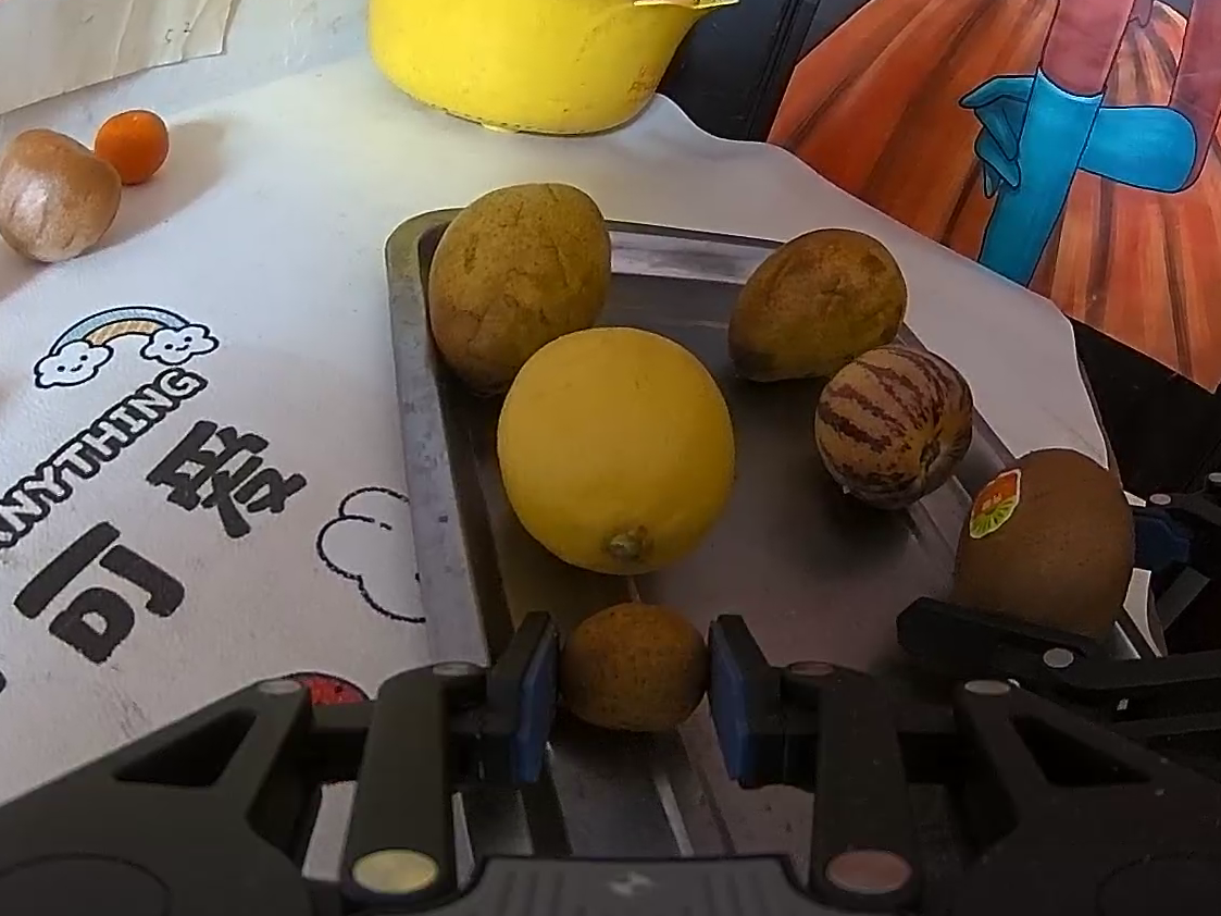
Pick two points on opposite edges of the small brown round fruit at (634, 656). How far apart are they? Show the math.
Actual span: about 2.4 cm
Edges: (634, 601), (634, 732)
Apparent span = 732 - 601 = 131 px
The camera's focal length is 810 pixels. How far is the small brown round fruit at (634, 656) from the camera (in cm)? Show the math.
Depth = focal length * actual span / apparent span = 810 * 2.4 / 131 = 14.8 cm
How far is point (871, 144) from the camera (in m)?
0.725
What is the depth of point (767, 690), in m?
0.108
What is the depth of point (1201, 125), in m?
0.612
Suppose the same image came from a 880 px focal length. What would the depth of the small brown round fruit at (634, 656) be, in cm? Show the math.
Depth = focal length * actual span / apparent span = 880 * 2.4 / 131 = 16.1 cm
